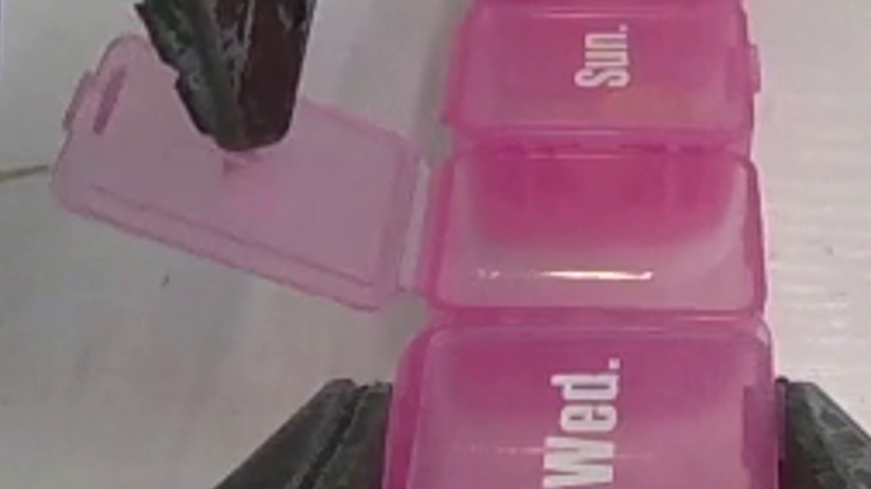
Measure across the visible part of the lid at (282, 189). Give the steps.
Actual span: about 4.0 cm
Edges: (69, 111), (411, 237)
Span in pixels = sqrt((411 - 69)^2 + (237 - 111)^2) = 364 px
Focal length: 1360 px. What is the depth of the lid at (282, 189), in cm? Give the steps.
Depth = focal length * actual span / span in pixels = 1360 * 4.0 / 364 = 14.9 cm
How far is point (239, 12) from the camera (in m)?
0.135
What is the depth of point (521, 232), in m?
0.153
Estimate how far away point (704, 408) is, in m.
0.134
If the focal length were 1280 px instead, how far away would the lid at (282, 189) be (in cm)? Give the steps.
Depth = focal length * actual span / span in pixels = 1280 * 4.0 / 364 = 14.1 cm
